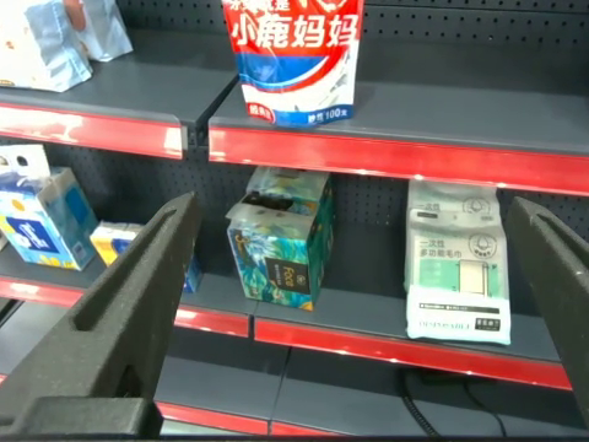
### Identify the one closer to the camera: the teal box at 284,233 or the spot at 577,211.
the teal box at 284,233

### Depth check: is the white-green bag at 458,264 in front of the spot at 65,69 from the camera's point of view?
no

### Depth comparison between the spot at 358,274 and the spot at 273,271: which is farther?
the spot at 358,274

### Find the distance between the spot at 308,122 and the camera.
45cm

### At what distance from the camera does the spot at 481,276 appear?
67cm

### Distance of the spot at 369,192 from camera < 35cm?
no

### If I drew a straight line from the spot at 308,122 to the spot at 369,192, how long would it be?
42cm

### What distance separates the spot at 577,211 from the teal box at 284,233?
60cm

